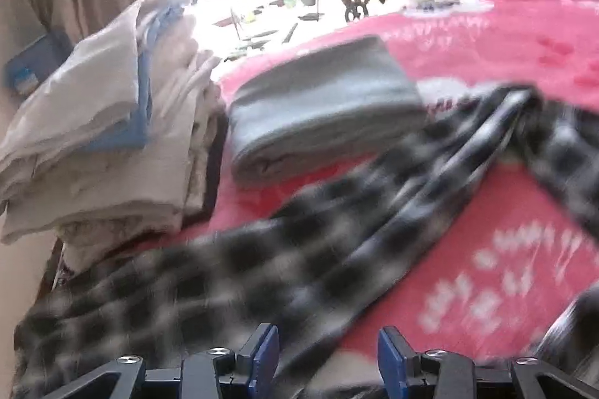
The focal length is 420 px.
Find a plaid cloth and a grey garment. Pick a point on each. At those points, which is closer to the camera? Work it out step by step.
Plaid cloth: at (306, 269), depth ≈ 35.4 cm
Grey garment: at (340, 102), depth ≈ 47.9 cm
Comparison: 35.4 < 47.9
Closer: plaid cloth
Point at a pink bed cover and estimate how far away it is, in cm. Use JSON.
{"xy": [512, 261], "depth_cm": 32.1}
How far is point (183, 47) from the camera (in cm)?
50.7
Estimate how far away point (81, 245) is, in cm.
44.8
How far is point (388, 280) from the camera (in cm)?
33.8
